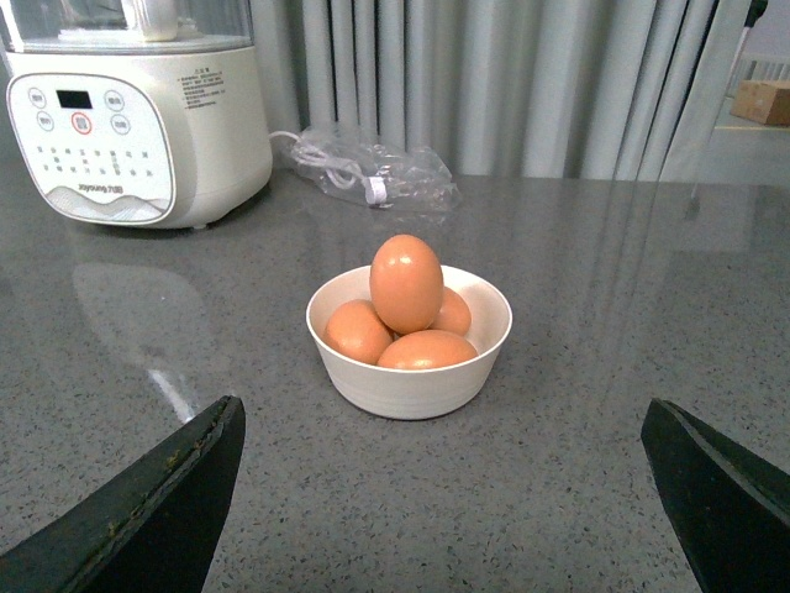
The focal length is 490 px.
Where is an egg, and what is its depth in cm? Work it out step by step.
Pixel: (407, 281)
Edge pixels: (369, 284), (442, 284)
Size in pixels = 442 - 369 = 73 px
Real size: about 4.1 cm
Depth = focal length * real size / size in pixels = 490 * 4.1 / 73 = 27.5 cm
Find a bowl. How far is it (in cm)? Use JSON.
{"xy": [396, 394], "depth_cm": 25.2}
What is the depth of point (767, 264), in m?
0.444
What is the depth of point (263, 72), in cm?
64.3
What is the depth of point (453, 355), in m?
0.257
